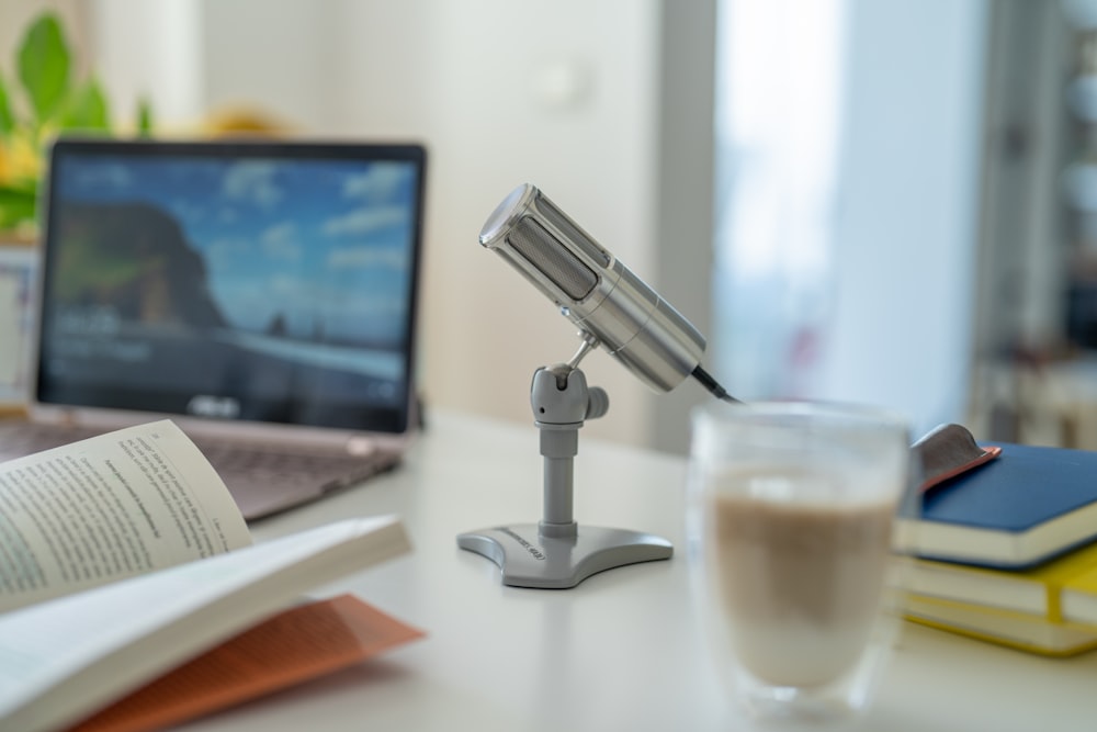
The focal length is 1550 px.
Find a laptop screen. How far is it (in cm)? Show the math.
Position in the image: (233, 281)
Endpoints: (45, 274), (414, 288)
Size in the image = √((414 - 45)² + (288 - 274)²) = 369 px
True size ≈ 27.9 cm
Distance from the camera = focal length × true size / size in the image = 1550 × 27.9 / 369 = 117.2 cm
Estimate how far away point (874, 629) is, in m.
0.636
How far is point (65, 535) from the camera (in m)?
0.715
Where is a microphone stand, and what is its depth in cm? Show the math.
Position in the image: (558, 527)
Endpoints: (558, 588), (580, 334)
Size in the image = √((580 - 558)² + (588 - 334)²) = 255 px
True size ≈ 13.6 cm
Distance from the camera = focal length × true size / size in the image = 1550 × 13.6 / 255 = 82.7 cm
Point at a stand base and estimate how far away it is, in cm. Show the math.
Position in the image: (561, 552)
Endpoints: (462, 548), (673, 552)
Size in the image = √((673 - 462)² + (552 - 548)²) = 211 px
True size ≈ 11.3 cm
Distance from the camera = focal length × true size / size in the image = 1550 × 11.3 / 211 = 83.0 cm
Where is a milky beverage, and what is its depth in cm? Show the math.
Position in the image: (799, 580)
Endpoints: (786, 470), (807, 685)
Size in the image = √((807 - 786)² + (685 - 470)²) = 216 px
True size ≈ 8.8 cm
Distance from the camera = focal length × true size / size in the image = 1550 × 8.8 / 216 = 63.1 cm
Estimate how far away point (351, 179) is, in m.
1.141
